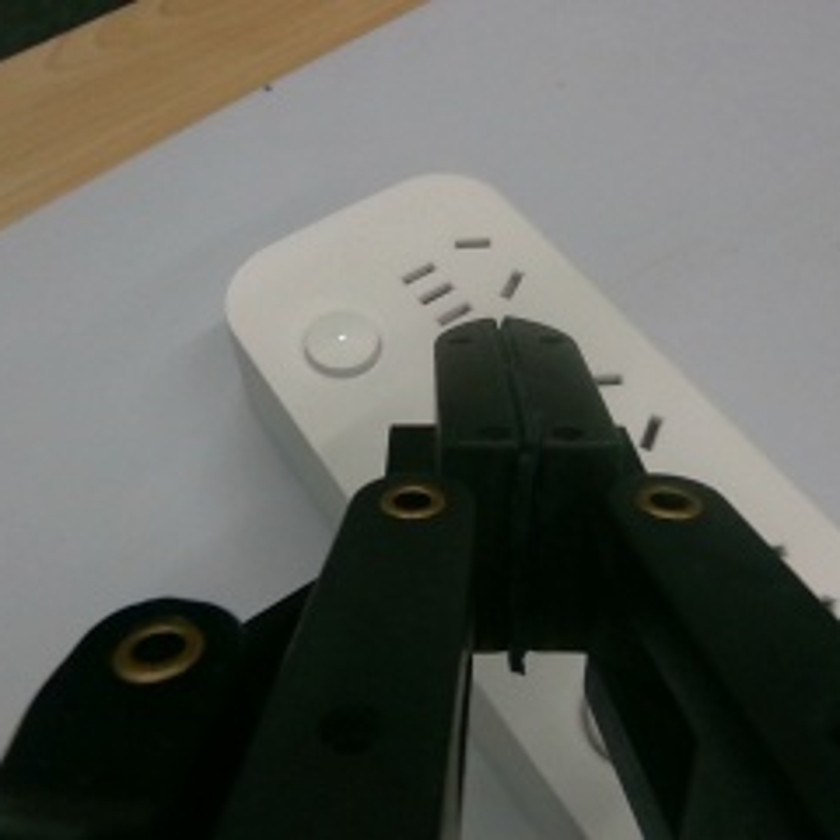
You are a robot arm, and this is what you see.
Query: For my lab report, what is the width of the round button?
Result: roughly 1.4 centimetres
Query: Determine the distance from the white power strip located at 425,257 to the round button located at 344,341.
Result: ~2.8 centimetres
